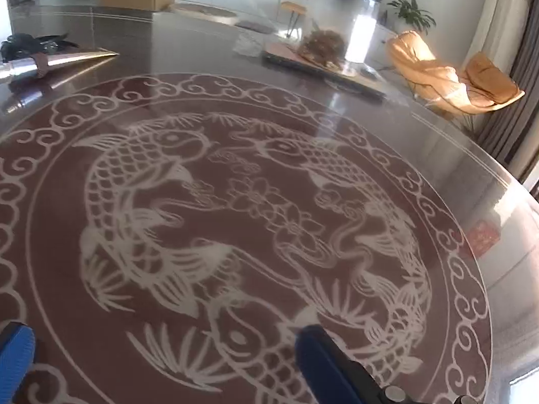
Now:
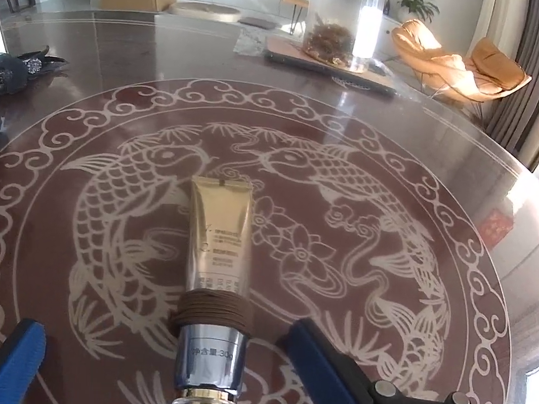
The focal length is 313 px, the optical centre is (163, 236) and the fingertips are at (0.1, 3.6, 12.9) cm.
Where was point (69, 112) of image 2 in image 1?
[78, 97]
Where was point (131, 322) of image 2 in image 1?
[140, 279]
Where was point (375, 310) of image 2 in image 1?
[361, 281]
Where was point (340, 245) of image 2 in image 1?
[329, 223]
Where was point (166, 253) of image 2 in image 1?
[172, 221]
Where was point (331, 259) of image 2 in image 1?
[320, 234]
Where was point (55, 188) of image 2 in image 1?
[67, 162]
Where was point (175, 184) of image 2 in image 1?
[180, 163]
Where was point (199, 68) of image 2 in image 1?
[200, 64]
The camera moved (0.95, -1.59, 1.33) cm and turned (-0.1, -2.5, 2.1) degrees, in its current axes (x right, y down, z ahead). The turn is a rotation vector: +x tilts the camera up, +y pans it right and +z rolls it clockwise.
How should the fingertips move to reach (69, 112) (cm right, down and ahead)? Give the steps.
Same point in image 1: (78, 97)
Lens distortion: noticeable, but triangulation still works here
Corrected for the turn = (78, 97) rotated by (0.1, 2.5, -2.1) degrees = (87, 101)
Shift in x = 87 − 69 = 18 px
Pixels from centre = 87 − 163 = -76 px
Depth = (focal length × move right − pixels from centre × move ahead) / shift = (313 × 0.95 − (-76) × 1.33) / 18 = (297.35 − (-101.08)) / 18 = 398.43 / 18 = 22.1 cm
Right of the camera ≈ -7.3 cm
Down from the camera ≈ -9.6 cm
From the fingertips = (right, down, depth) − fingertips = (-7.3, -9.6, 22.1) − (0.1, 3.6, 12.9) = (-7.4, -13.2, 9.2) cm
Between the fingers? no
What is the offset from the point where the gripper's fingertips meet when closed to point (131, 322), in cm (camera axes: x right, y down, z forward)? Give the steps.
Same point in image 1: (140, 279)
Lens distortion: small
Corrected for the turn = (140, 279) rotated by (0.1, 2.5, -2.1) degrees = (155, 279)
Shift in y = 279 − 322 = -43 px
Pixels from centre = 279 − 236 = 43 px
Depth = (focal length × move down − pixels from centre × move ahead) / shift = (313 × (-1.59) − 43 × 1.33) / (-43) = (-497.67 − 57.19) / (-43) = -554.86 / (-43) = 12.9 cm
Right of the camera ≈ -1.3 cm
Down from the camera ≈ 3.7 cm
From the fingertips = (right, down, depth) − fingertips = (-1.3, 3.7, 12.9) − (0.1, 3.6, 12.9) = (-1.4, 0.1, 0.0) cm
Between the fingers? yes
